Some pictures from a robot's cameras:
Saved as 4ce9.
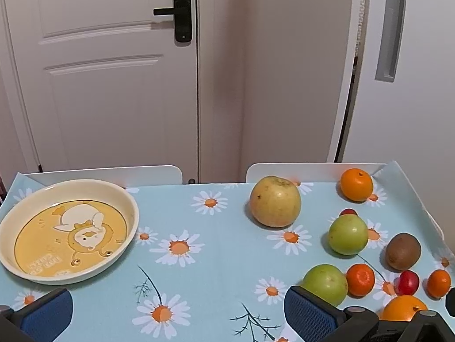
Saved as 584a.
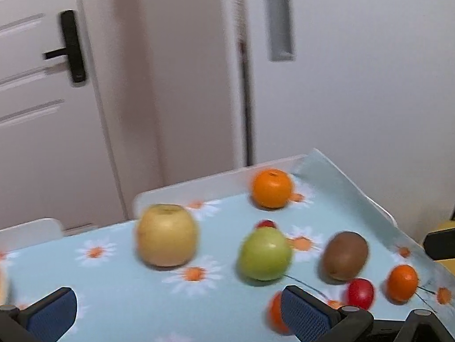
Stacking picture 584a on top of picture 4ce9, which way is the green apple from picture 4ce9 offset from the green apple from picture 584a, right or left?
right
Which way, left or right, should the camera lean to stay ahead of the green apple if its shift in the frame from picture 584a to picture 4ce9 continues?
right
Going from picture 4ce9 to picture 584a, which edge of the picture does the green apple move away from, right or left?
right
